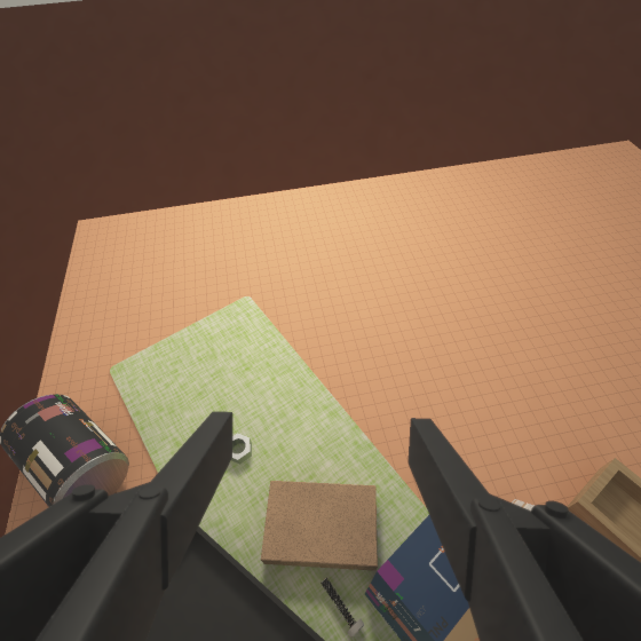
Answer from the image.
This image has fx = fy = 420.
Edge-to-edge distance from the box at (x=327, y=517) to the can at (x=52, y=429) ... 6 in
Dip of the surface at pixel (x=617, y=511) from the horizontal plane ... 0°
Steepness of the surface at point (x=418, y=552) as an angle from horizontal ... 0°
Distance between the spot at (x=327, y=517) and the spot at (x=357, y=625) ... 3 in
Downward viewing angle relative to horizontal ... 52°
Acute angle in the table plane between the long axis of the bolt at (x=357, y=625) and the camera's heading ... 35°
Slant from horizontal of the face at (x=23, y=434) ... 18°
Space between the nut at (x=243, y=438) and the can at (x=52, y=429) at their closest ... 4 in
